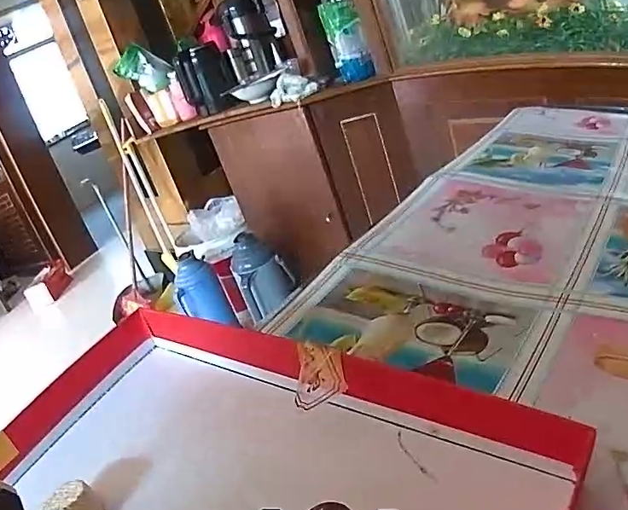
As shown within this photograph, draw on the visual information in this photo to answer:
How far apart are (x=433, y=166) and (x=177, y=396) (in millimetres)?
1301

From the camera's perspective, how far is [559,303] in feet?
0.87

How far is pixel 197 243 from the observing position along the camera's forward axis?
75.04 inches

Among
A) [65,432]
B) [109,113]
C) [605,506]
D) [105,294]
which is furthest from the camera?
[105,294]

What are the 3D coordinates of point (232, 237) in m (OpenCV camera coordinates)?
(-0.277, -0.065, 1.800)

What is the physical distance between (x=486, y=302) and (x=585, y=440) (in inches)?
5.24

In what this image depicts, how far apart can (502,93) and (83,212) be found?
11.686ft

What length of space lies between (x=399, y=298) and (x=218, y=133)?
4.721 feet

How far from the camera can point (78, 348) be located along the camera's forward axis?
222.5cm

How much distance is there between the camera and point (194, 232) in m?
1.95

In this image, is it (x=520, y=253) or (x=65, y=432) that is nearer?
(x=65, y=432)

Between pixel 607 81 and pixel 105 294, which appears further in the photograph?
pixel 105 294

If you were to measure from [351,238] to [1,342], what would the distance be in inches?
91.98

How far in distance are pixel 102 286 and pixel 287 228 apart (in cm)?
161.2

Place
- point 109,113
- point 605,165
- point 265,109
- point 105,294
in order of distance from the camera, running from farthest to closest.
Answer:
1. point 105,294
2. point 109,113
3. point 265,109
4. point 605,165

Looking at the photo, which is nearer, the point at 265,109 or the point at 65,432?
the point at 65,432

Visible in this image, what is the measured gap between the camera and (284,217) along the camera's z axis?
1.68 meters

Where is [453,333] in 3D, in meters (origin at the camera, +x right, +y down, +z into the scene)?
(0.073, 0.040, 0.267)

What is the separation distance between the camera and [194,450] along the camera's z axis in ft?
0.73

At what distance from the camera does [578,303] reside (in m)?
0.26

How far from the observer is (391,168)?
149.1 cm

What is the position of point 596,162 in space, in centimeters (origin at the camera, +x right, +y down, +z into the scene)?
(24.7, -9.6, 42.1)

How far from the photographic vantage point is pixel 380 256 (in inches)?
13.65
